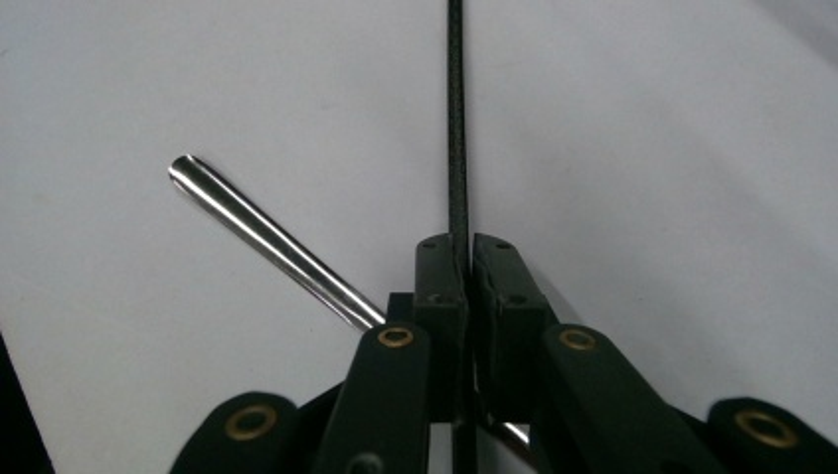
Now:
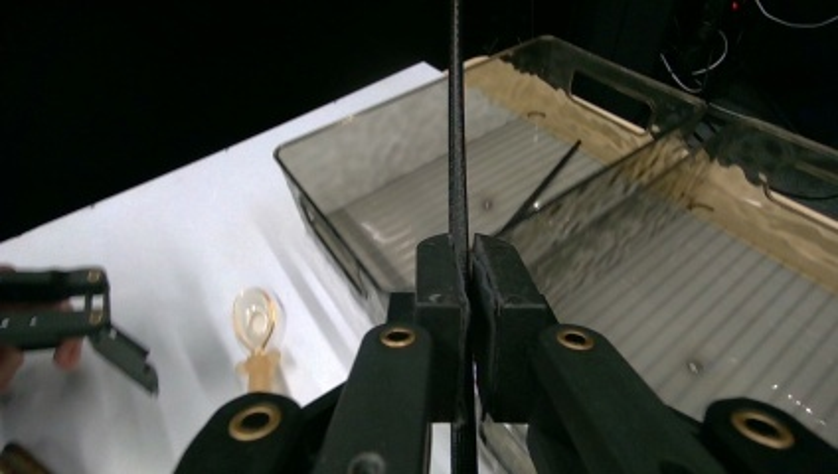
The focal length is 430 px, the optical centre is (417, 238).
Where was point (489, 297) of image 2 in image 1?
on the gripper
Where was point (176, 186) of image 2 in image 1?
out of view
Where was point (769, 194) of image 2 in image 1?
out of view
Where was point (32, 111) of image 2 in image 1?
out of view
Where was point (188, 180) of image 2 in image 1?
out of view
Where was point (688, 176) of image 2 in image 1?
out of view
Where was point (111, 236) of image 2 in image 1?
out of view
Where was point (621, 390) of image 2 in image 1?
on the gripper
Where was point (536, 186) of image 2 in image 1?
out of view
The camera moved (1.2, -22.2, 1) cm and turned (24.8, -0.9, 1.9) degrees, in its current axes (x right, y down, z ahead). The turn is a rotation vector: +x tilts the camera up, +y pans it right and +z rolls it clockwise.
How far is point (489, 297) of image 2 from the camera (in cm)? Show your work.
Same point in image 1: it moves with the camera, so can't triangulate
Estimated depth ~ 7.9 cm
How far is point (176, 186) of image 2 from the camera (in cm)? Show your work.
Same point in image 1: out of view, so can't triangulate
Estimated depth ~ 39.7 cm
